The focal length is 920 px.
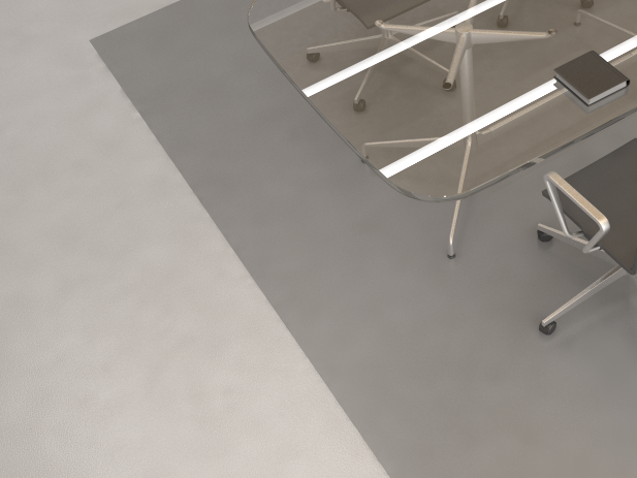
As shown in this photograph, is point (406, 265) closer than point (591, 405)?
No

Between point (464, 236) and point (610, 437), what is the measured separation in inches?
38.7

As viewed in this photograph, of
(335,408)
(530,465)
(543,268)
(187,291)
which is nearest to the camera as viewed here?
(530,465)

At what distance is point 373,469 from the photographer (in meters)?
2.94

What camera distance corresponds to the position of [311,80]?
3.12 meters

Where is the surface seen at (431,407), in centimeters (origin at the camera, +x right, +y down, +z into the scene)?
(38, 57, 304)

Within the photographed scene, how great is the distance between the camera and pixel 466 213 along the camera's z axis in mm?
3573

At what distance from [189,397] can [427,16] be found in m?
1.59

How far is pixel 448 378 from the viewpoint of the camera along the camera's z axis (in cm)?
310

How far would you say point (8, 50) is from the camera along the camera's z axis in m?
4.80

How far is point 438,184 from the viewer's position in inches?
107

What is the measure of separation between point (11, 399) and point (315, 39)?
5.53 feet

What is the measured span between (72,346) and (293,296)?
84 centimetres

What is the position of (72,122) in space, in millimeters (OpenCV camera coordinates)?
(-1126, -535, 4345)

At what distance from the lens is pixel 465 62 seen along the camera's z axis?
10.0 ft

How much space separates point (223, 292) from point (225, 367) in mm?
342

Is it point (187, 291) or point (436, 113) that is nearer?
point (436, 113)

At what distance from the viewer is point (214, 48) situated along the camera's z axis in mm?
4528

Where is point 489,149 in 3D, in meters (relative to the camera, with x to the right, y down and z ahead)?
(0.52, -0.27, 2.77)

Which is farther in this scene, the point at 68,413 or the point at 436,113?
the point at 68,413

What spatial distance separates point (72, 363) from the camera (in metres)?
3.43

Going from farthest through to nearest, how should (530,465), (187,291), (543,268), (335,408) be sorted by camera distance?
(187,291) > (543,268) > (335,408) > (530,465)

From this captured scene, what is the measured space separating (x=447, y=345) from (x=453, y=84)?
0.90 m
